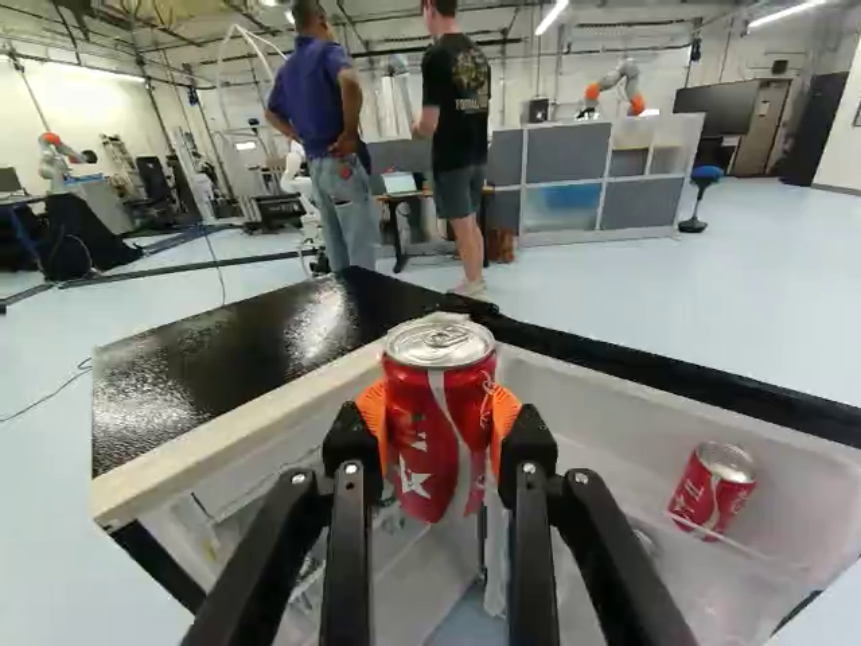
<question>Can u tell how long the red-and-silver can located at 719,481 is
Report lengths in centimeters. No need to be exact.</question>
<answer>9 cm, roughly.</answer>
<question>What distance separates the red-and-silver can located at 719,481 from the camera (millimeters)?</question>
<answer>Close to 310 mm.</answer>
